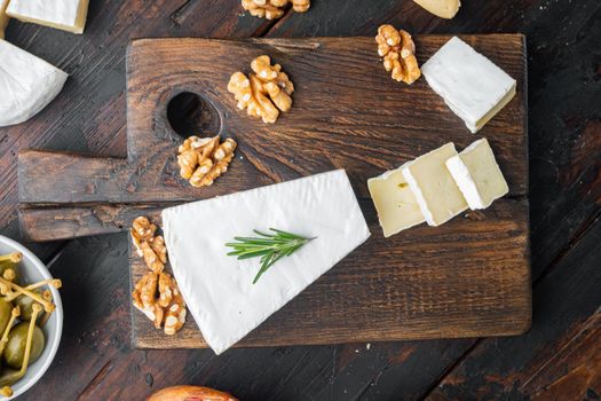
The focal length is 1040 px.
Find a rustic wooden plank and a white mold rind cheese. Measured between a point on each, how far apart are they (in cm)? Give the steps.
Rustic wooden plank: at (305, 156), depth ~ 69.9 cm
White mold rind cheese: at (234, 277), depth ~ 67.8 cm
Gap in the image plane ~ 9.3 cm
Depth gap = 69.9 - 67.8 = 2.1 cm
Total distance = sqrt(gap in the image plane**2 + depth gap**2) = sqrt(9.3**2 + 2.1**2) = 9.5 cm
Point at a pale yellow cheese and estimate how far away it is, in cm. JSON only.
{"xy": [435, 186], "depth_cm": 68.7}
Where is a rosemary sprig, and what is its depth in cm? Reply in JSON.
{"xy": [267, 248], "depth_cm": 66.8}
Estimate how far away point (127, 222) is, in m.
0.694
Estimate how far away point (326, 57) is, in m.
0.694
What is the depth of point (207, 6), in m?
0.732
